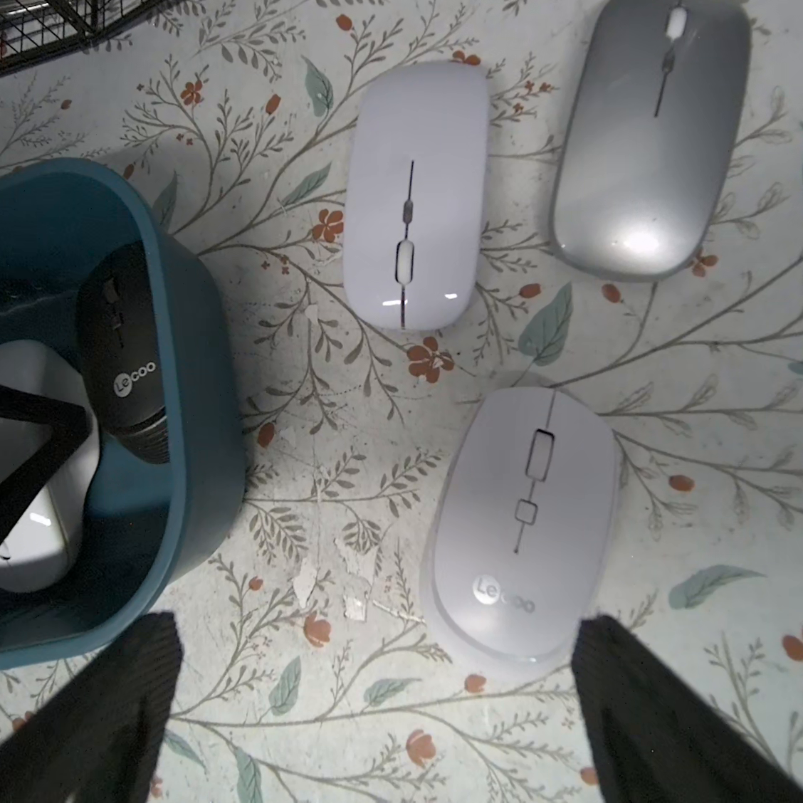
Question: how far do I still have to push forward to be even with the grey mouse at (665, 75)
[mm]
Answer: About 139 mm.

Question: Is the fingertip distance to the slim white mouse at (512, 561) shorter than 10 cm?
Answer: yep

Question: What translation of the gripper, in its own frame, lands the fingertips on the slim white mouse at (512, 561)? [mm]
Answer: It's 43 mm right, 38 mm down and 55 mm forward.

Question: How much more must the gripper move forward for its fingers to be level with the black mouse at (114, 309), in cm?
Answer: 12.9 cm in the pointing direction.

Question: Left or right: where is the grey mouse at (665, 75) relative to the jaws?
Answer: Easy: right.

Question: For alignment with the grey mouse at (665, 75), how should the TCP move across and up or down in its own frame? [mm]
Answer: To center the grey mouse at (665, 75) on the tool axis, the gripper moves 102 mm right and 99 mm up.

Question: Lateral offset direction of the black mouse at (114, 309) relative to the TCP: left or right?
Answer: Looks like left.

